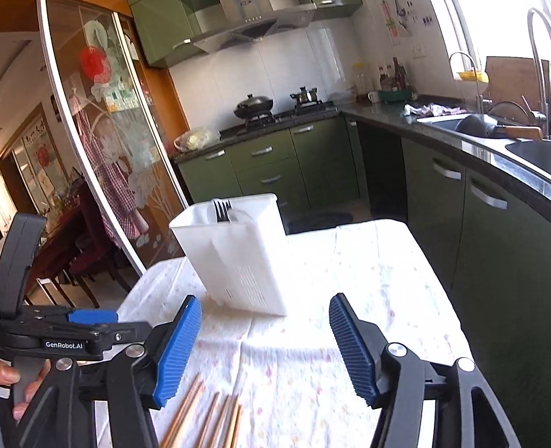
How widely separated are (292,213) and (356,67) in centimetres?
144.0

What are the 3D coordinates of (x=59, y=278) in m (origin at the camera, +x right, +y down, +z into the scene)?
(-2.693, 0.649, 2.310)

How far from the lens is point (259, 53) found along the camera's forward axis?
1.903 meters

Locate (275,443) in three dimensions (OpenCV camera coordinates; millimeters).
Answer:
(4, 217, 186)

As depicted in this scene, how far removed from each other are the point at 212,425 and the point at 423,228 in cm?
94.9

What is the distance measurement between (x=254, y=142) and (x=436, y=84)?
1.307m

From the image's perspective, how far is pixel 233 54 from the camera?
6.240 ft

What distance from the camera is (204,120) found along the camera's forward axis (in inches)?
86.05

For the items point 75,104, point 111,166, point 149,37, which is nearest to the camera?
point 75,104

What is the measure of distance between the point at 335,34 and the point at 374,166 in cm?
146.8

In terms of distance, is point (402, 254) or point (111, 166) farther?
point (111, 166)

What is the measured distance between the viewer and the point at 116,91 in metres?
1.220

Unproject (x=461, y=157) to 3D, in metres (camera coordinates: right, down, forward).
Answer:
(0.463, -0.172, 0.499)

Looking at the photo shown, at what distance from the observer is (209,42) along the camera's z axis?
1.564m

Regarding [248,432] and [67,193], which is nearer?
[248,432]

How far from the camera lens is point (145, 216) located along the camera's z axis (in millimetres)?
1364

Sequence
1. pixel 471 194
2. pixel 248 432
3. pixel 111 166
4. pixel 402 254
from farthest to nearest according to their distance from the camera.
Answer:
1. pixel 111 166
2. pixel 471 194
3. pixel 402 254
4. pixel 248 432

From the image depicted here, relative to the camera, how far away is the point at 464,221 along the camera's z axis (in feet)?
1.827

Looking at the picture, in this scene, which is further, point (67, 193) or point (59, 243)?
point (67, 193)

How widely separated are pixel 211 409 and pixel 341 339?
0.238 m

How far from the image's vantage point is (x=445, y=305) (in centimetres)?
26.7

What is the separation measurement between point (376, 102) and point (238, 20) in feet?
3.982

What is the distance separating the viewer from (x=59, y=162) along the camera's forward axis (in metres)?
2.365
